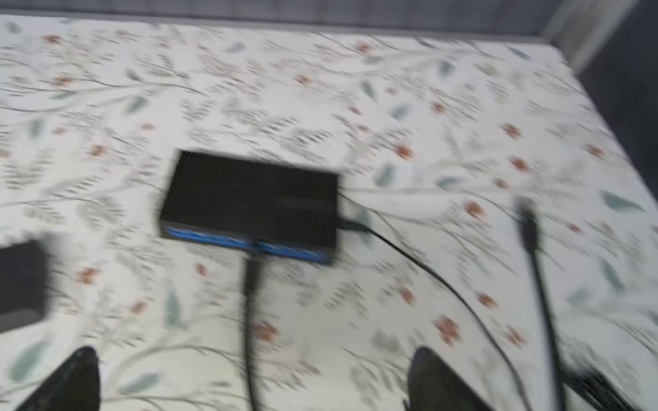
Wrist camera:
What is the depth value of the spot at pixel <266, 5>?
It's about 0.470 m away.
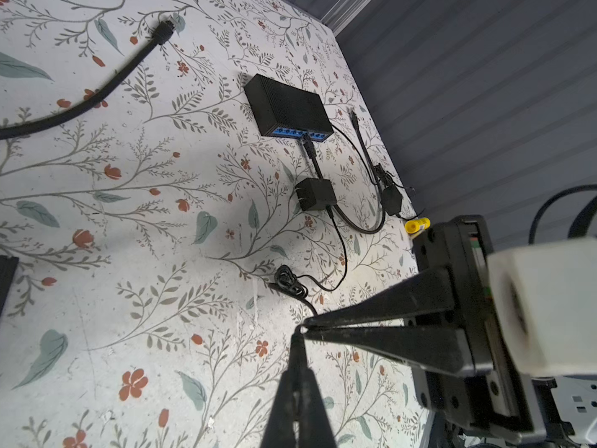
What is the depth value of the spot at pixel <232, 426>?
It's about 0.213 m away.
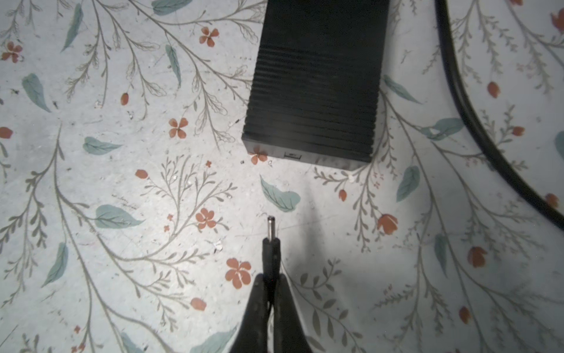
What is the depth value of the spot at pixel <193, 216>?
It's about 0.124 m away.
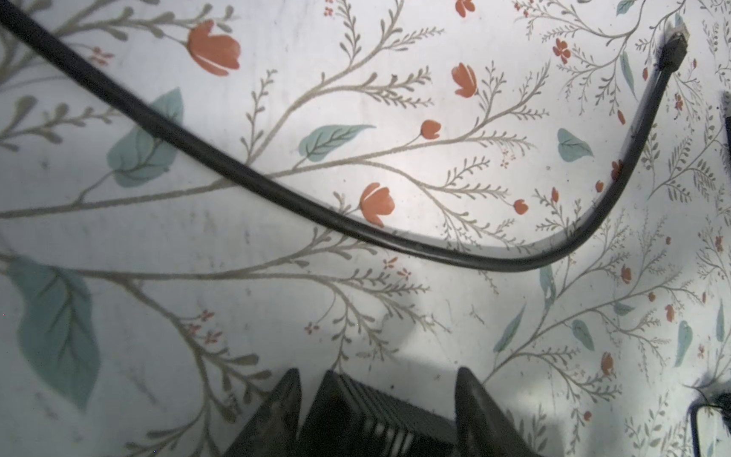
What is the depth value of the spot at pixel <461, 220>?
It's about 0.130 m away.
